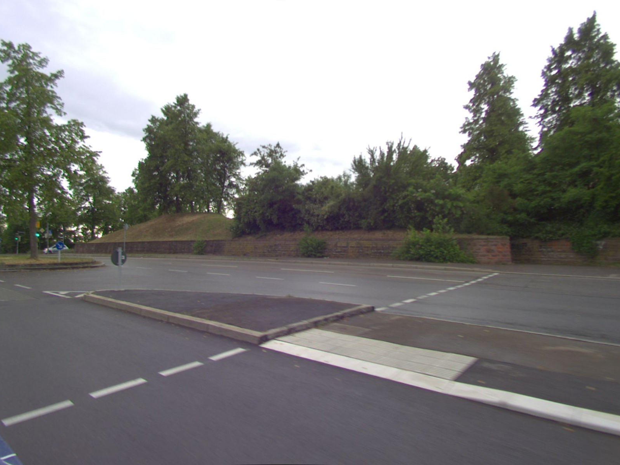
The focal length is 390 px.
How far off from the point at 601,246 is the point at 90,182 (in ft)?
196

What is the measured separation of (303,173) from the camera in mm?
32009

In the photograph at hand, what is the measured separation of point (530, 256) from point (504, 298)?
1480 centimetres

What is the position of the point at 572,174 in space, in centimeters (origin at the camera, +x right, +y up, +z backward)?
(1318, 285, -2046)

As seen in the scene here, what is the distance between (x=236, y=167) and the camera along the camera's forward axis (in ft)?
159

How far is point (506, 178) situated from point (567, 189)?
3.97 meters

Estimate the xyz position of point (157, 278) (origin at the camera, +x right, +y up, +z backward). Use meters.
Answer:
(-5.41, -1.60, -13.36)

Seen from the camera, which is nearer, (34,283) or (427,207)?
(34,283)

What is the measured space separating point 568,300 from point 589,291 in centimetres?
235

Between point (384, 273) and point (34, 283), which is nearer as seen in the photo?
point (34, 283)

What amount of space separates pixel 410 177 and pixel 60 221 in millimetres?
64664

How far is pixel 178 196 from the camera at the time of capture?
44062mm

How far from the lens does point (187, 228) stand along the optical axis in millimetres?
39151

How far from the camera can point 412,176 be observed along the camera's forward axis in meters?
22.6

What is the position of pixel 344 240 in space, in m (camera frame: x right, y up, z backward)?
(2.11, -0.45, -24.24)

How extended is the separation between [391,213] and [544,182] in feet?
26.4

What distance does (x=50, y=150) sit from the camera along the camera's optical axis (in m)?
20.0

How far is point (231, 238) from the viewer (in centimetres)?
3052

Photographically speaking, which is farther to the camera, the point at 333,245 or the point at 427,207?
the point at 333,245

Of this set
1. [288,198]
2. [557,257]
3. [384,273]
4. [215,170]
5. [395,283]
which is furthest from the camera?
[215,170]

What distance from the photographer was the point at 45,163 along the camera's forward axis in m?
19.8

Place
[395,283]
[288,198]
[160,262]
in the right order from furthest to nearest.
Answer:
[288,198]
[160,262]
[395,283]

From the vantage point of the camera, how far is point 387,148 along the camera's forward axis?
25540mm
